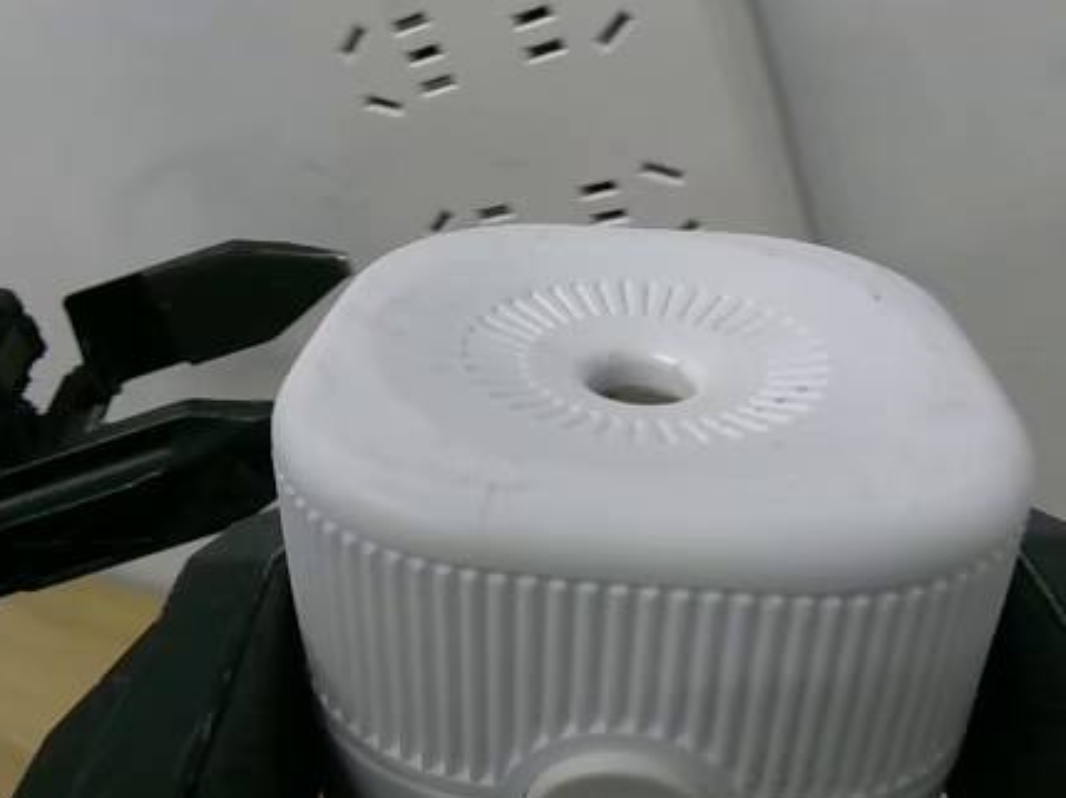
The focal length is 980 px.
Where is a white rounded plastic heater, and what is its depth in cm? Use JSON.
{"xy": [654, 513], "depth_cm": 6.0}
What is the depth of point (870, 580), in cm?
6.0
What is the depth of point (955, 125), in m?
0.19
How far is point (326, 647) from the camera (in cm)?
7.0
